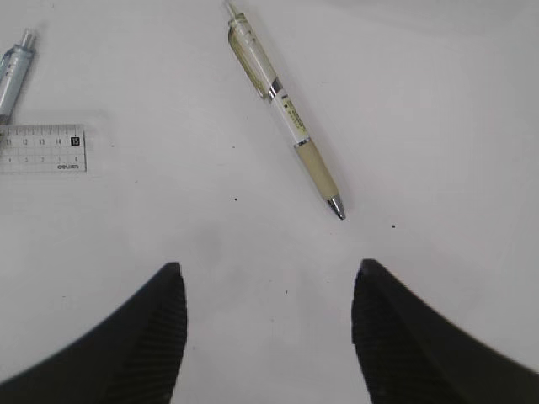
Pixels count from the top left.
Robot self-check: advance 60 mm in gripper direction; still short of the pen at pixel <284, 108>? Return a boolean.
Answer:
True
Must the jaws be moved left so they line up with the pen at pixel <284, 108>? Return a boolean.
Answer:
False
